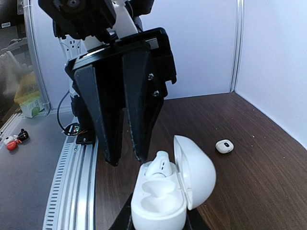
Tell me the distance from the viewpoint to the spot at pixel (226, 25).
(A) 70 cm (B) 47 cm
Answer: A
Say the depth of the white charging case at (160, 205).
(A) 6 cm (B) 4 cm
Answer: A
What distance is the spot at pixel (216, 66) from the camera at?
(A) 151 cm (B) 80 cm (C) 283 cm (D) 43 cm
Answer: B
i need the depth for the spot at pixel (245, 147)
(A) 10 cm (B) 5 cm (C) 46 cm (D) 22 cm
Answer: C
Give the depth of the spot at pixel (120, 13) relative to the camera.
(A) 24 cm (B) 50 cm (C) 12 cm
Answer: C
